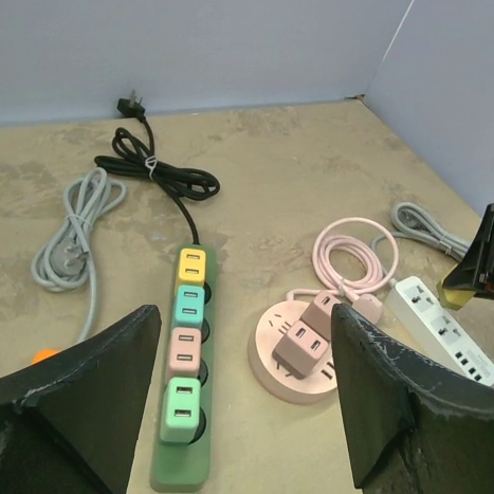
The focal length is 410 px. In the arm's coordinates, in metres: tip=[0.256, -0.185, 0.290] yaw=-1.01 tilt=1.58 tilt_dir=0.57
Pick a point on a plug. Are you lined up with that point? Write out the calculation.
Plug: pixel (300, 348)
Where the gripper would land if it went straight down: (168, 481)
Error right in the image ≈ 0.101 m
Error up in the image ≈ 0.108 m
Image right, in the arm's axes = (cos(yaw), sin(yaw)) = (cos(-1.01), sin(-1.01)) = (0.532, -0.847)
Image up, in the arm's axes = (-sin(yaw), cos(yaw)) = (0.847, 0.532)
Move = error right × image right + error up × image up = 0.101 × (0.532, -0.847) + 0.108 × (0.847, 0.532) = (0.145, -0.028) m
New position = tip + move = (0.256, -0.185) + (0.145, -0.028) = (0.401, -0.213) m
Distance to move = √(0.145² + (-0.028)²) = 0.148 m
Lined up (within 0.02 m)? 0.148 ≥ 0.02, so no
